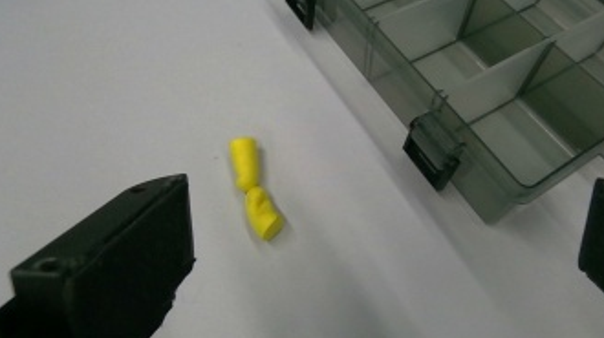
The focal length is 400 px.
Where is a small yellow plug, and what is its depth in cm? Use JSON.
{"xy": [266, 220], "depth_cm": 16.5}
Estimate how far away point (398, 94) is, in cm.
18.6
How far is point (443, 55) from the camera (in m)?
0.223
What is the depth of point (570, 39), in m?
0.187
